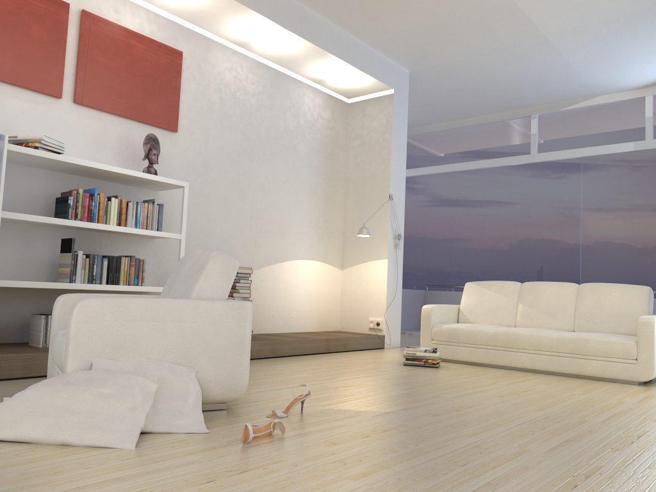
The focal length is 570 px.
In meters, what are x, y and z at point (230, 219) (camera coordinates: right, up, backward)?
(-1.03, 0.28, -5.96)

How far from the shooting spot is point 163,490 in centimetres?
179

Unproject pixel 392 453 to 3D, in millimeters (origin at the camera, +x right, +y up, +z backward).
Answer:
(263, -848, -2324)

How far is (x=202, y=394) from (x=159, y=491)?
1.06 meters

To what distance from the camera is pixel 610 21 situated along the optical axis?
5.90 m

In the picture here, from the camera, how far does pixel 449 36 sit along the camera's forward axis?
252 inches

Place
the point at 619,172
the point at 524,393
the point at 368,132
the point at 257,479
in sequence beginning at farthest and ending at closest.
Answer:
the point at 619,172 > the point at 368,132 > the point at 524,393 > the point at 257,479

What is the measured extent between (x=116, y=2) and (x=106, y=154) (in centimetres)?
136

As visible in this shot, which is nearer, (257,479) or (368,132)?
(257,479)

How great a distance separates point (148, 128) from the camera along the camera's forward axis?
523cm

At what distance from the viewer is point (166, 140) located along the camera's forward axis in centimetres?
538

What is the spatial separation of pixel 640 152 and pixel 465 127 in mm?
2757

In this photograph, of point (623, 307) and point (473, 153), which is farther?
point (473, 153)

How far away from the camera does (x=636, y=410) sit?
3530 millimetres

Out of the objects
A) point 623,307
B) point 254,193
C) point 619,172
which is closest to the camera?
point 623,307

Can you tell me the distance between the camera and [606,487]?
2.01m

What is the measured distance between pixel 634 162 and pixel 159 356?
7201 millimetres

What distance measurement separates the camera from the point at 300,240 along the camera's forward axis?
679 cm

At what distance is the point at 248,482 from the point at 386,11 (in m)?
5.21

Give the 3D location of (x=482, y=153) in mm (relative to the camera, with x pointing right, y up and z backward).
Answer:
(3800, 2283, -14011)

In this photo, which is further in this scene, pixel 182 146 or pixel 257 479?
pixel 182 146

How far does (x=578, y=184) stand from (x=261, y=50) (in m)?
9.99

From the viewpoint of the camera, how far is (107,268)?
14.7ft
